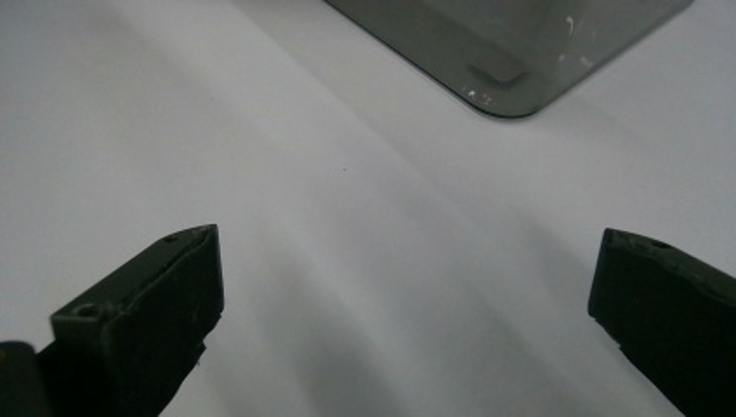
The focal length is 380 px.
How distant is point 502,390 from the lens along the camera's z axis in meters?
0.109

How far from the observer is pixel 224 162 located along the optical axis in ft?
0.524

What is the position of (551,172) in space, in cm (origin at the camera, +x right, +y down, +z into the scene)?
(7.3, -1.4, 14.8)

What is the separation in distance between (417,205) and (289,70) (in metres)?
0.100

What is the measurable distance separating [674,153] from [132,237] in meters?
0.216

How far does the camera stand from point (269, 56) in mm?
195

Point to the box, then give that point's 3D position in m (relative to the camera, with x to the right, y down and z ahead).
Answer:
[512, 52], at (0.072, -0.077, 0.185)

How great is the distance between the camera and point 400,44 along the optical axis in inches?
7.56

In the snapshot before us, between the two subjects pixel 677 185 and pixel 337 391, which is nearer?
pixel 337 391

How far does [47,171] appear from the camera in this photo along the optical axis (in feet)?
0.535

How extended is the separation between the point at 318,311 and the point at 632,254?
0.089 meters

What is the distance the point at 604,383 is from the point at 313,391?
0.086 meters

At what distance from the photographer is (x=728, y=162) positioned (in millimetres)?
146

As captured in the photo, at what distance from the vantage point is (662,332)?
2.80 inches

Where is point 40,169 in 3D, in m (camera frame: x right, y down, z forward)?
(-0.143, -0.018, 0.164)

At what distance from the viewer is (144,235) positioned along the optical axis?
14.3cm

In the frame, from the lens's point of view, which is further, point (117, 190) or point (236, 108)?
point (236, 108)
